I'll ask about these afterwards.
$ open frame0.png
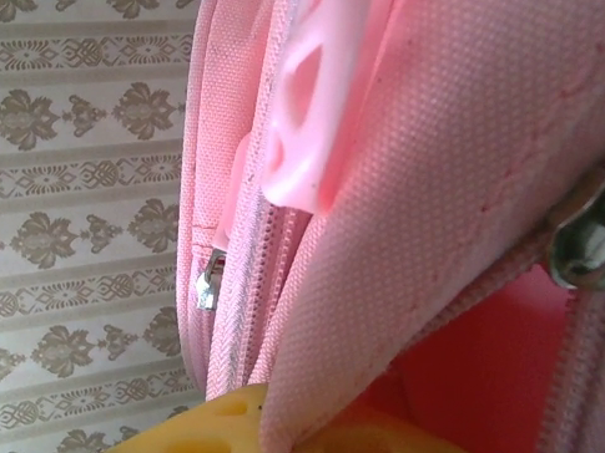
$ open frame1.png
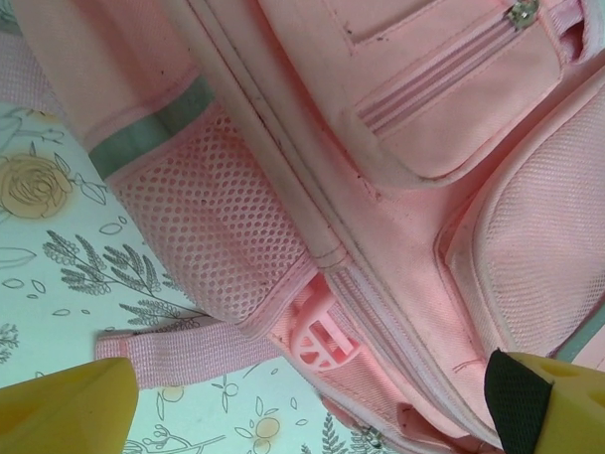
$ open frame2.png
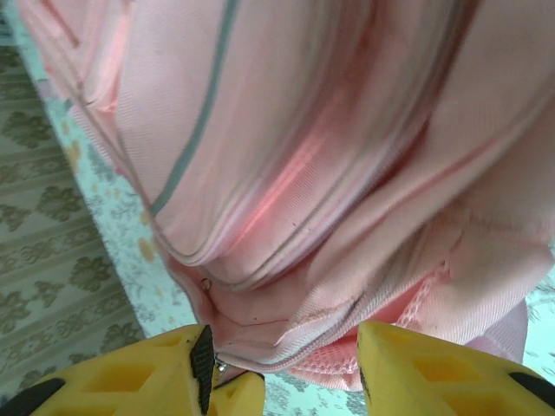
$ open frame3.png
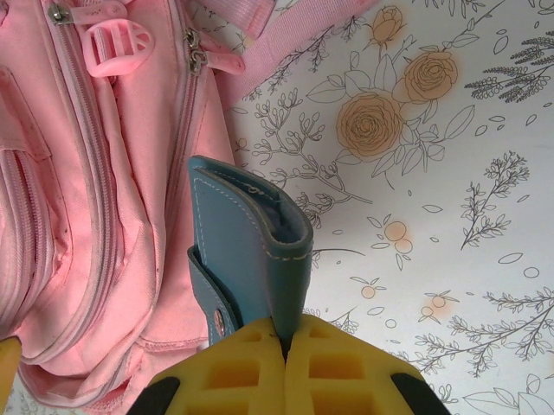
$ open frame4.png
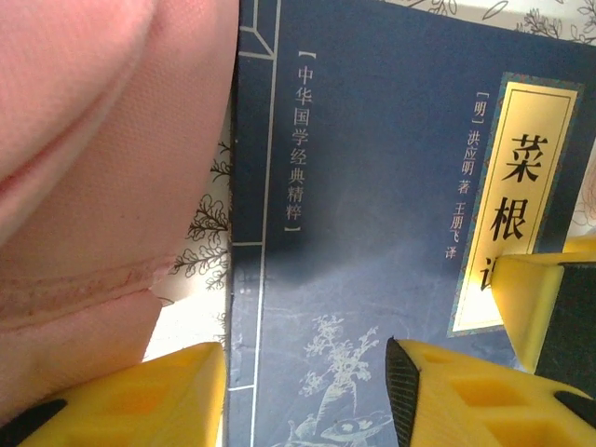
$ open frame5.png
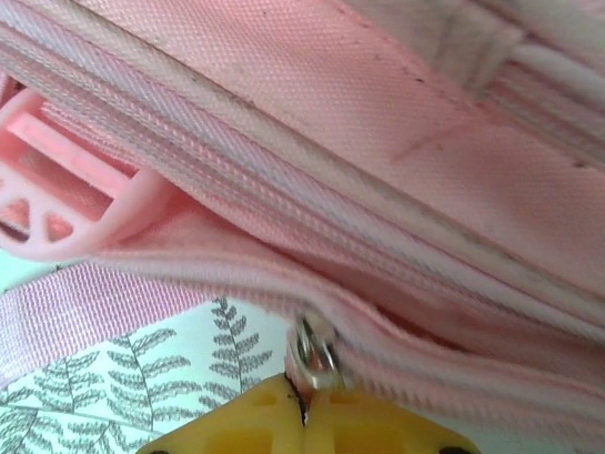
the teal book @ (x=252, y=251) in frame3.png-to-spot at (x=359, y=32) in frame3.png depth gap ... 104 millimeters.
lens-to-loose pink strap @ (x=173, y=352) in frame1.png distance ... 183 millimeters.
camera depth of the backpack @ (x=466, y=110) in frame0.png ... 60 millimeters.
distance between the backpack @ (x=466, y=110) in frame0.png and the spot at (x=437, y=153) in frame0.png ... 6 millimeters.
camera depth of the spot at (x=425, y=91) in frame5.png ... 74 millimeters.
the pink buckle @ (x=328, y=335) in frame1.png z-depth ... 161 millimeters.
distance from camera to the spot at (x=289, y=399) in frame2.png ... 371 millimeters.
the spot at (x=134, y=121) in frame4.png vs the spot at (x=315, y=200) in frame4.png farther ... The spot at (x=315, y=200) in frame4.png.
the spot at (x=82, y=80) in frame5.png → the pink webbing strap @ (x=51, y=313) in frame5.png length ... 84 millimeters.
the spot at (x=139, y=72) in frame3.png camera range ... 197 millimeters.
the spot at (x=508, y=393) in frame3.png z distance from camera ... 179 millimeters.
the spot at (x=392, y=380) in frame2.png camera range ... 66 millimeters.
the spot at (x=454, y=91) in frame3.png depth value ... 178 millimeters.
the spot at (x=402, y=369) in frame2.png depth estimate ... 64 millimeters.
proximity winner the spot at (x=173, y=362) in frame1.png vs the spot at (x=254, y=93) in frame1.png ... The spot at (x=254, y=93) in frame1.png.
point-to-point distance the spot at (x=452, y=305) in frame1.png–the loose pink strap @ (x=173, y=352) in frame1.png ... 129 millimeters.
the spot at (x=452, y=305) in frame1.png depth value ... 163 millimeters.
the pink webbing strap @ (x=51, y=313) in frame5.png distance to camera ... 131 millimeters.
